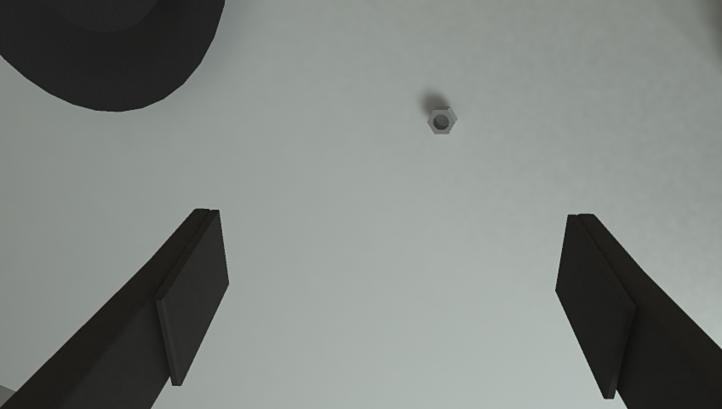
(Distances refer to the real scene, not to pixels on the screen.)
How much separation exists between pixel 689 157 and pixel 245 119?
237 mm

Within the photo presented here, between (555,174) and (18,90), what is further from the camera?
(18,90)

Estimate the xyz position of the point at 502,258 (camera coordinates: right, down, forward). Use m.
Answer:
(0.080, 0.031, 0.317)

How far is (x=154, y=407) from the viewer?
503mm

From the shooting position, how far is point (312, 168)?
0.336 metres

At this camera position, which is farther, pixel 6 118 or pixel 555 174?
pixel 6 118

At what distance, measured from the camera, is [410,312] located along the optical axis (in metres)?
0.356

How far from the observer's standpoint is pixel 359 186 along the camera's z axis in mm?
330

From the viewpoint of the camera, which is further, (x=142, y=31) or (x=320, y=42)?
(x=142, y=31)

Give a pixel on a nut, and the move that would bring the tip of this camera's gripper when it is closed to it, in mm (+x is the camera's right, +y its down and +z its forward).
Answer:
[438,127], offset (33, -52, 152)

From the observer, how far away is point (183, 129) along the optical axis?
358 mm

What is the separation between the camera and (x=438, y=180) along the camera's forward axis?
310mm

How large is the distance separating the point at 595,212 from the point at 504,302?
76 mm

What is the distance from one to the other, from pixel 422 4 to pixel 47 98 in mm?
274

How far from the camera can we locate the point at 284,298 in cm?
38.9

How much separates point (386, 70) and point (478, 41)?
50 millimetres

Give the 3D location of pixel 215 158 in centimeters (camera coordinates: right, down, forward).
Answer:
(-9.3, -2.9, 35.9)

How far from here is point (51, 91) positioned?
1.178ft
